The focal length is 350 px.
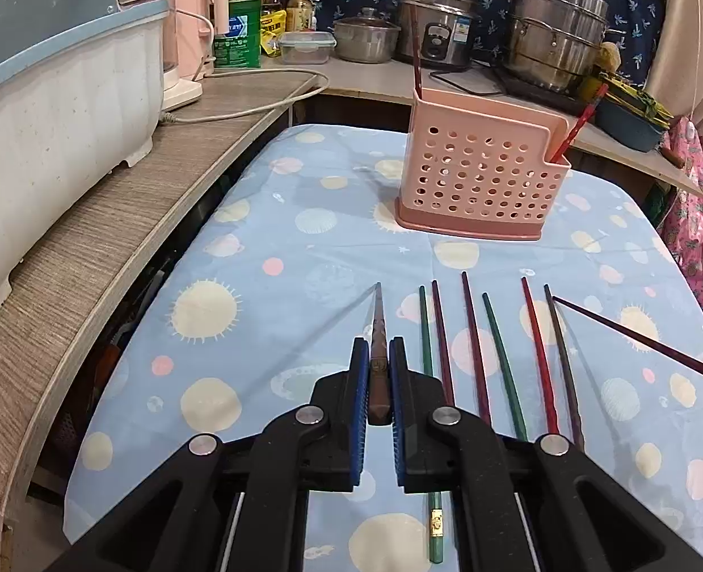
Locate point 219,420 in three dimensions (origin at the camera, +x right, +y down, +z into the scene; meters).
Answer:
(-0.098, 0.100, 0.232)

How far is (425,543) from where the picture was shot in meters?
0.180

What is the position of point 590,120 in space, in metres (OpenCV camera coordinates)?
(0.666, -0.453, 0.724)

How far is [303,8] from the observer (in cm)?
82.0

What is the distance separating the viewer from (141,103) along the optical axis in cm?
28.6

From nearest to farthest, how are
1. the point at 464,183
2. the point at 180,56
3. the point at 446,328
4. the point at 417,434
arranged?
1. the point at 417,434
2. the point at 446,328
3. the point at 464,183
4. the point at 180,56

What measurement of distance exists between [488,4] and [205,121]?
105.2 centimetres

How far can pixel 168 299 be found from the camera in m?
0.300

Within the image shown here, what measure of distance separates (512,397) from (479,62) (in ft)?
4.056

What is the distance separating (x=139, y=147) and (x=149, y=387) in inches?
10.86

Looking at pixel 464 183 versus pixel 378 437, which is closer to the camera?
pixel 378 437

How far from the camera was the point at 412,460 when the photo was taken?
0.068 m

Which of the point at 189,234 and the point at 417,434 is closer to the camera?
the point at 417,434

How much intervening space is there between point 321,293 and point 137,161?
279 millimetres

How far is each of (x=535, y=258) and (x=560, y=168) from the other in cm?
10.9

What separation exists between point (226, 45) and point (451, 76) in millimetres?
582

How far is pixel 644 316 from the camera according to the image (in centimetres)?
30.7

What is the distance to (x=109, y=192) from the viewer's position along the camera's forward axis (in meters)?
0.303

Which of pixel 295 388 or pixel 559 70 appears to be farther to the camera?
pixel 559 70

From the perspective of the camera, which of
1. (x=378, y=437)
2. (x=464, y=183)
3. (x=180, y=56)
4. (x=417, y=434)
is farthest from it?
(x=180, y=56)

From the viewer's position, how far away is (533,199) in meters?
0.348

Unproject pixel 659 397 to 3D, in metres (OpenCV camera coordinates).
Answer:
(0.305, 0.123, 0.236)

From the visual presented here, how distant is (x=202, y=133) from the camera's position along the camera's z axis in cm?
40.0
